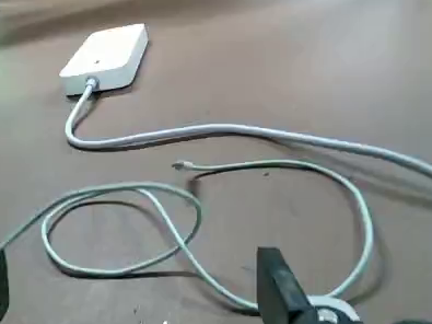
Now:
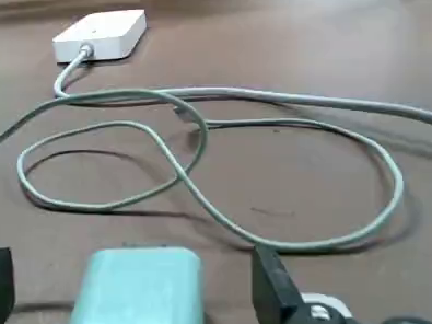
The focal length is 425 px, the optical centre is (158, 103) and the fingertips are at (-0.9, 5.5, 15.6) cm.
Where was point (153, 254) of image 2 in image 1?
out of view
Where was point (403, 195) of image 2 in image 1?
[375, 246]
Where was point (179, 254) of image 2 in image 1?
out of view
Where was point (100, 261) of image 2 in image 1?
out of view
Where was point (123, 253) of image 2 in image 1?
out of view
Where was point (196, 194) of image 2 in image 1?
[195, 265]
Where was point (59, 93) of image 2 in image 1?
[70, 138]
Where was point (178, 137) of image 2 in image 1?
[181, 186]
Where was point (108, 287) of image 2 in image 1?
out of view
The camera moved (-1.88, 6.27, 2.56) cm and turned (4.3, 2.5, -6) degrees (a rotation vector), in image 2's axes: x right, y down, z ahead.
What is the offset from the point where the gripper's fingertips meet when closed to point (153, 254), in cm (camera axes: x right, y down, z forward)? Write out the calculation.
Same point in image 1: out of view, so can't triangulate
Depth ≈ 14.8 cm
Right of the camera = (x - centre x) × depth / focal length = (153 - 158) × 14.8 / 425 = -0.2 cm
Down from the camera = (y - centre y) × depth / focal length = (254 - 103) × 14.8 / 425 = 5.3 cm
Offset = (right, down, depth) - fingertips = (-0.2, 5.3, 14.8) - (-0.9, 5.5, 15.6) = (0.7, -0.2, -0.8) cm
Between the fingers? yes
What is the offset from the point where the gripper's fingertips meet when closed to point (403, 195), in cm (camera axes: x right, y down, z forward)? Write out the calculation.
Same point in image 1: (375, 246)
Lens distortion: small
With the camera's turn undone = (375, 246) rotated by (-4.3, -2.5, 6) degrees = (340, 301)
Parallax in y = 301 - 195 = 106 px
Pixels from centre = 301 - 103 = 198 px
Depth = (focal length × move down - pixels from centre × move ahead) / parallax = (425 × 6.27 - 198 × 2.56) / 106 = (2664.75 - 506.88) / 106 = 2157.87 / 106 = 20.4 cm
Right of the camera = (x - centre x) × depth / focal length = (403 - 158) × 20.4 / 425 = 11.8 cm
Down from the camera = (y - centre y) × depth / focal length = (195 - 103) × 20.4 / 425 = 4.4 cm
Offset = (right, down, depth) - fingertips = (11.8, 4.4, 20.4) - (-0.9, 5.5, 15.6) = (12.7, -1.1, 4.8) cm
Between the fingers? no
